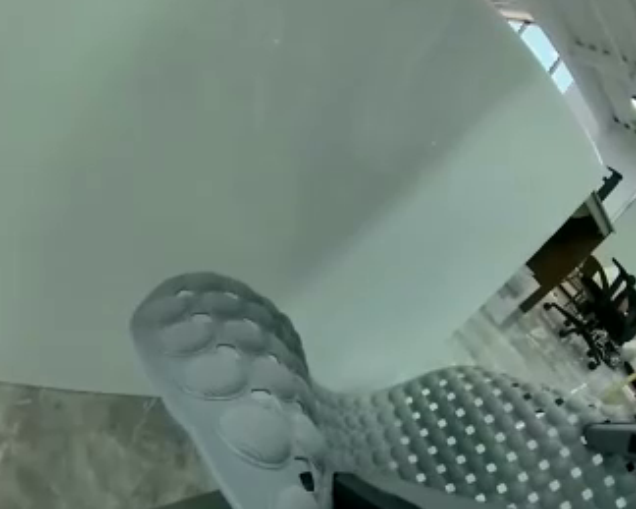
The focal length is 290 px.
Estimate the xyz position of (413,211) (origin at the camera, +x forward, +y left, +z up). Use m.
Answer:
(0.276, -0.088, 0.042)

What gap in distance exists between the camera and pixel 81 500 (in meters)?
0.215

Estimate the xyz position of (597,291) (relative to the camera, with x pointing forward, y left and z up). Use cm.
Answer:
(170.8, -207.3, -15.7)

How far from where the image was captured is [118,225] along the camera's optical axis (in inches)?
8.34

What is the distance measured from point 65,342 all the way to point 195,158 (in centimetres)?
26.0

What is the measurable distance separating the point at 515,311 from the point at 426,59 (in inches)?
69.83

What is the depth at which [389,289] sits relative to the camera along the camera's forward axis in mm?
342

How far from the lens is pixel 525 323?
1479 mm

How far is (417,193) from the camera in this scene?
264 millimetres

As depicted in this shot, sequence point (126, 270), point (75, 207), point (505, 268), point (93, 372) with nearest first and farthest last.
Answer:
point (75, 207), point (126, 270), point (93, 372), point (505, 268)

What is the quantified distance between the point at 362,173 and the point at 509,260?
0.273 metres

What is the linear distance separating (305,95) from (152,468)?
0.436 meters

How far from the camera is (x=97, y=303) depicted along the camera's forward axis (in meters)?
0.249

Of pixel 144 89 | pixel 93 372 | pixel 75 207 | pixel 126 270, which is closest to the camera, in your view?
pixel 144 89

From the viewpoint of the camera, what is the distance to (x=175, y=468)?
0.984 feet

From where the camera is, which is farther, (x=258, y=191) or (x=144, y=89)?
(x=258, y=191)

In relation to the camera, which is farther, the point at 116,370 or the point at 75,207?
the point at 116,370

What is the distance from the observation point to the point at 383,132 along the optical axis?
22.1 cm

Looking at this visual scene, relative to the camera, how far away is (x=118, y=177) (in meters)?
0.191

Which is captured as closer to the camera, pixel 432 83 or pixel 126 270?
pixel 432 83

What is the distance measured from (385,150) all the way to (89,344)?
0.358 m

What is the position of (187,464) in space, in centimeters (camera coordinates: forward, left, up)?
(31.1, 18.0, -27.2)

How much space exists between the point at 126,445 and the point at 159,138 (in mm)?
370
